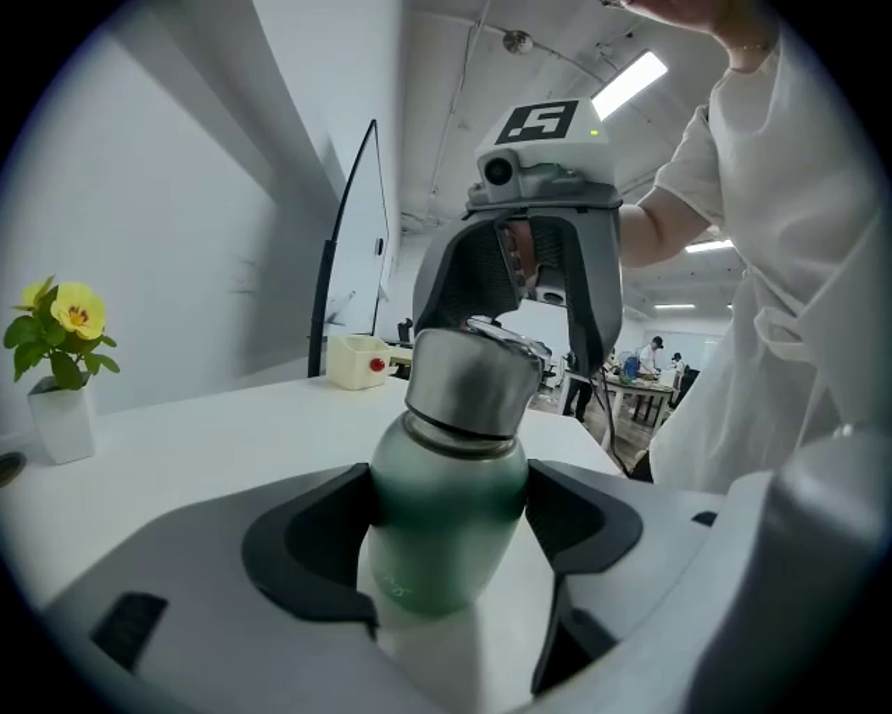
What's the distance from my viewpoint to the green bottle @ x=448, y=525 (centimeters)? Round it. 7 centimeters
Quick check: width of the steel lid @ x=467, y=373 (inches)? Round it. 2 inches
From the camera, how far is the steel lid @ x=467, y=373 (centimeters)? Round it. 7 centimeters
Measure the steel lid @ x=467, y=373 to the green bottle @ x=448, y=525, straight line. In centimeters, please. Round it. 6 centimeters
